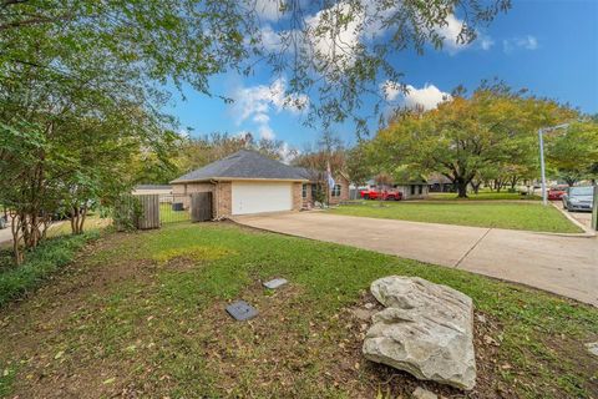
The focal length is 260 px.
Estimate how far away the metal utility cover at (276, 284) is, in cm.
410.9
